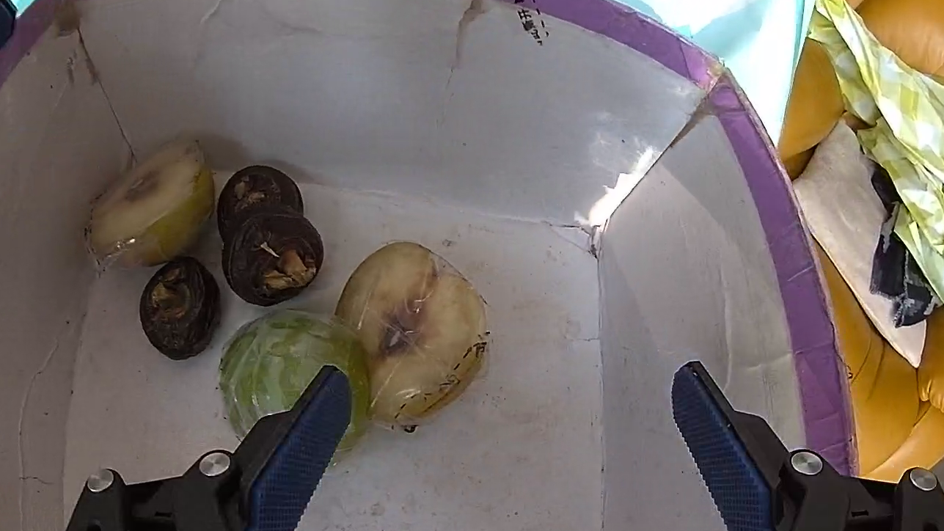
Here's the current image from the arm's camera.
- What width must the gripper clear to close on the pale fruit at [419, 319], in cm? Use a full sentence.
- The width across the pale fruit at [419, 319] works out to 4.4 cm.
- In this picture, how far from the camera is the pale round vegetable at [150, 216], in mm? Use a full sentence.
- Along the camera's viewing axis, the pale round vegetable at [150, 216] is 126 mm out.
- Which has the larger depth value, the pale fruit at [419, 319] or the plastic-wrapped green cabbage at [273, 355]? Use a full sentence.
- Given the pale fruit at [419, 319] and the plastic-wrapped green cabbage at [273, 355], the farther one from the lens is the pale fruit.
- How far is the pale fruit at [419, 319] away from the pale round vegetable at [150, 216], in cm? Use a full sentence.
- The Euclidean distance from the pale fruit at [419, 319] to the pale round vegetable at [150, 216] measures 11.0 cm.
